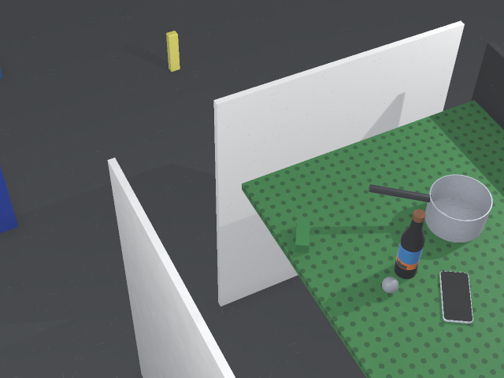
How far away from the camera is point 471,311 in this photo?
2.16m

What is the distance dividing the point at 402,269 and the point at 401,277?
3.3 centimetres

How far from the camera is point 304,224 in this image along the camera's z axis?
7.575 ft

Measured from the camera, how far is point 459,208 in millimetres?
2395

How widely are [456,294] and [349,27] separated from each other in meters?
2.36

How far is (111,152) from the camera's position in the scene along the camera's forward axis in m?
3.66

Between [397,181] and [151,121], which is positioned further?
[151,121]

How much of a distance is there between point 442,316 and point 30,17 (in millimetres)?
2933

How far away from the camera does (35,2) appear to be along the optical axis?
4376 millimetres

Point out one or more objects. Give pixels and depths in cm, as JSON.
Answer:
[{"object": "block", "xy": [302, 235], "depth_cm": 228.3}, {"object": "bottle", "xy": [410, 247], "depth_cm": 213.4}]

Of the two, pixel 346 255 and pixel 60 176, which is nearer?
pixel 346 255

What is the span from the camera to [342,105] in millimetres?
2651

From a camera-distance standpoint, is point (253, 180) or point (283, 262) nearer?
point (253, 180)

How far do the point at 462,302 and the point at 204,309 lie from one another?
3.951 feet

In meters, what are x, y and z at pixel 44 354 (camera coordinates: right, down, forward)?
(-0.733, 0.586, 2.988)

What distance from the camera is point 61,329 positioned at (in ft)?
10.04

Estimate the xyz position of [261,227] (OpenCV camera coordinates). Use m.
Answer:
(0.031, 0.134, 2.908)

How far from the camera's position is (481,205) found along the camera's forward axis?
236.9cm
